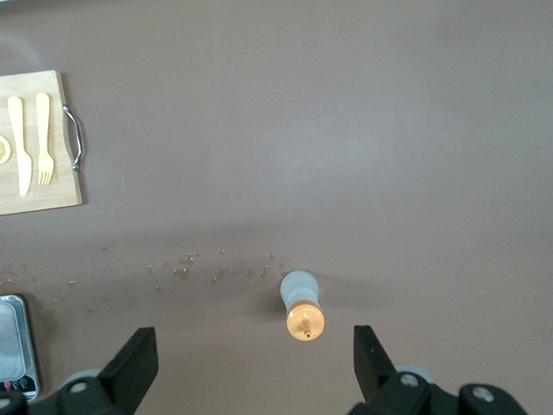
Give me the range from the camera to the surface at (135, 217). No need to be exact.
about 62 cm
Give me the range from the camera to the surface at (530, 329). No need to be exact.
about 63 cm
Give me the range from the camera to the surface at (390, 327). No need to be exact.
about 63 cm
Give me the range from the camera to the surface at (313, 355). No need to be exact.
about 64 cm
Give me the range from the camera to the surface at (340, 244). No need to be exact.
about 62 cm
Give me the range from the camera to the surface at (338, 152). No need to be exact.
about 61 cm
